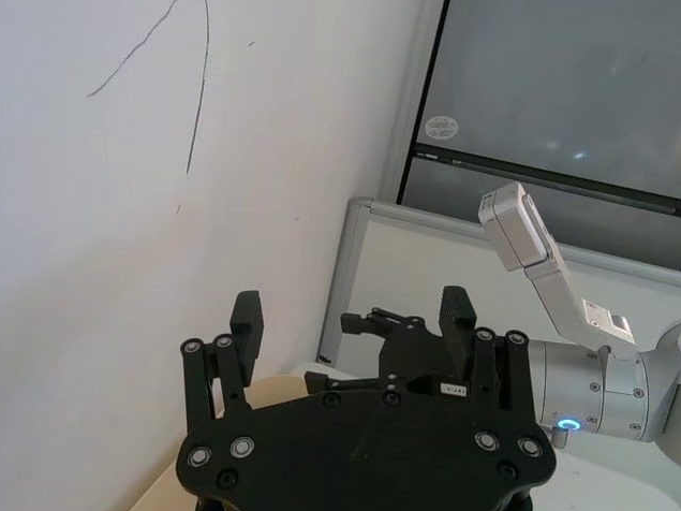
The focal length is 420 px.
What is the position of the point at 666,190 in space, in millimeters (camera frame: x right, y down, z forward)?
(635, -126, 815)

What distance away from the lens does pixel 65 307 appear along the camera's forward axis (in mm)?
198

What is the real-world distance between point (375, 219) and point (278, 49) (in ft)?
1.25

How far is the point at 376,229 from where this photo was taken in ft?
2.16

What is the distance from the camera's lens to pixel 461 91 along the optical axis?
850mm

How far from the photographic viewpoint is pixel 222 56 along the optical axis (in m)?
0.24

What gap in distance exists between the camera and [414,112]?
822mm

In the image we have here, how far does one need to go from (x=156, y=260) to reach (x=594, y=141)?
0.86m

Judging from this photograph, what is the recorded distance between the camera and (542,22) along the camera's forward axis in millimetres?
795

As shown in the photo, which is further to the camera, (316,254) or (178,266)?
(316,254)

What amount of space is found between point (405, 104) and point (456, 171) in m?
0.18

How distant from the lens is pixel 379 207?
2.127ft

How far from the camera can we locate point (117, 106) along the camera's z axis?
0.605 feet

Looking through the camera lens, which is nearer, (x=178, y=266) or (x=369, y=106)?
(x=178, y=266)

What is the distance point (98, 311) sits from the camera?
219 millimetres

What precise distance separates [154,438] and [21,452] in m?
0.13

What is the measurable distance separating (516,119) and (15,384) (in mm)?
885

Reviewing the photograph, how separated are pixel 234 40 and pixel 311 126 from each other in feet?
0.55

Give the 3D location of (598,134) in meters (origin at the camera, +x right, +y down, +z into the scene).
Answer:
(0.504, -0.235, 0.818)

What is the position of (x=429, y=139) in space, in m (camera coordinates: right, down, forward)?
(0.185, -0.242, 0.880)

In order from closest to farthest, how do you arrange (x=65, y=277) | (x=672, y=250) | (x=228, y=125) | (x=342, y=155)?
(x=65, y=277) < (x=228, y=125) < (x=342, y=155) < (x=672, y=250)

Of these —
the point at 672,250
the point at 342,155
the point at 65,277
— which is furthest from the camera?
the point at 672,250

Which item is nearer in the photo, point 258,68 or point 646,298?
point 258,68
